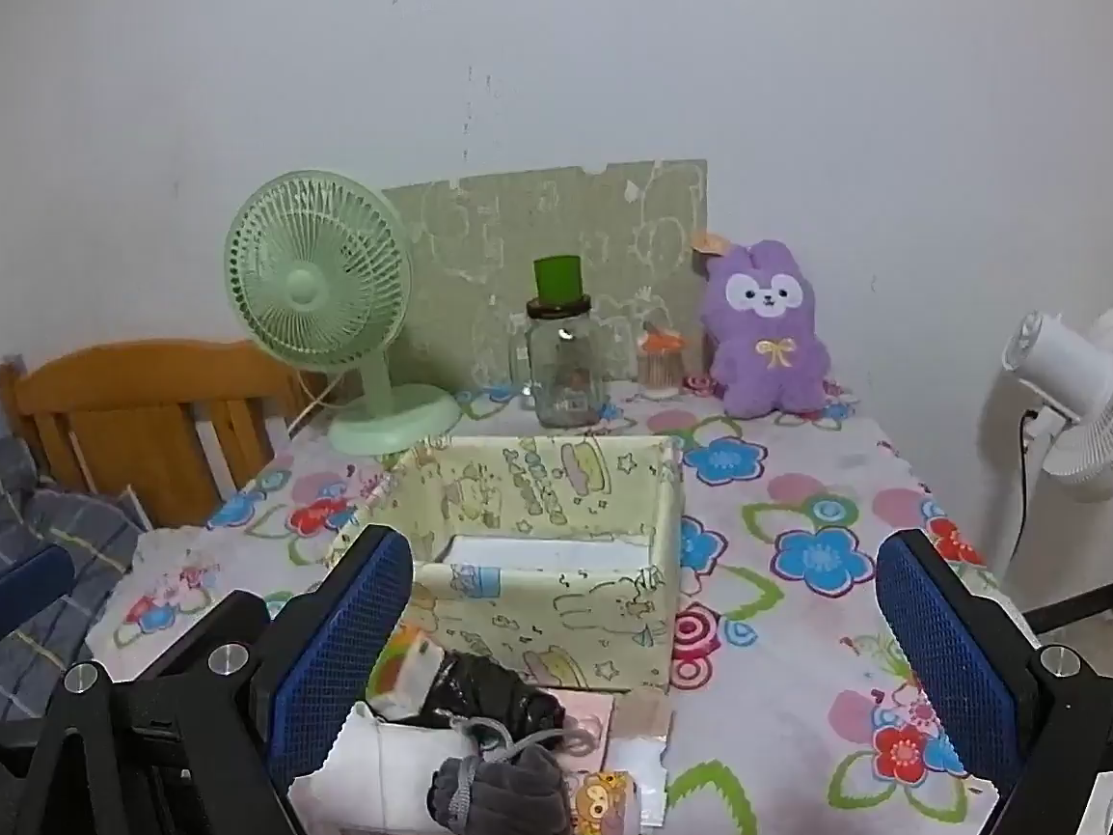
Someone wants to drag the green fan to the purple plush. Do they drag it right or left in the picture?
right
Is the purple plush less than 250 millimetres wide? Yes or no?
yes
